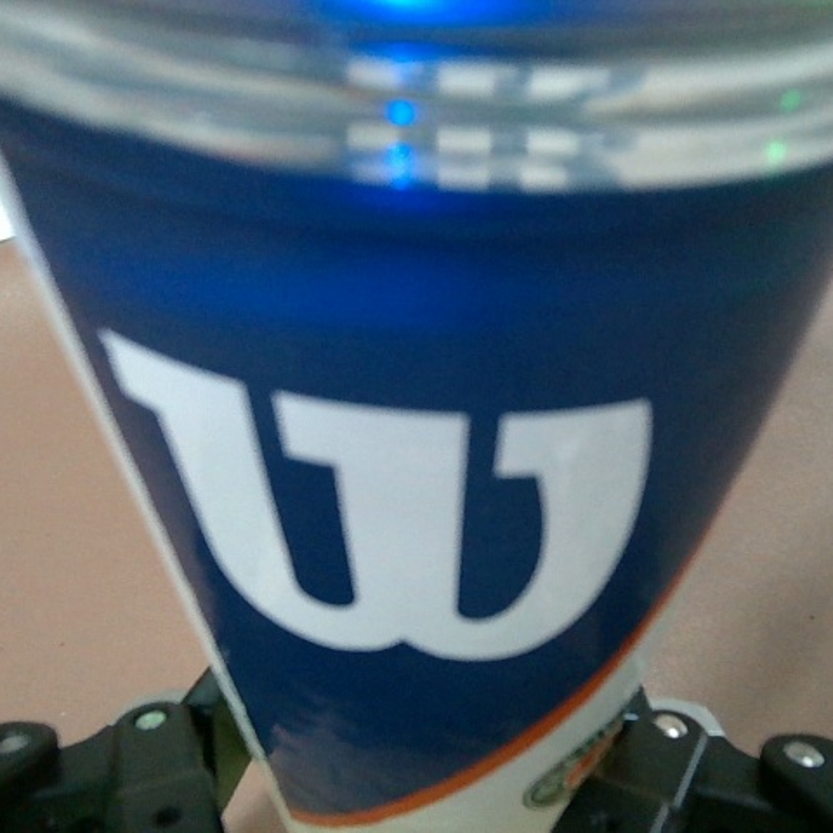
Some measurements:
[request] Please report the distance between the lens and the can located at (417, 436). (in centimeters) Round it. Reply in plain English.
[reply] Its depth is about 5 centimeters.
[request] Please tell me how far I should go up or down in the end effector's frame to center on the can located at (417, 436). (in centimeters) Round it. Reply in plain English.
[reply] Target offset 7 centimeters up.
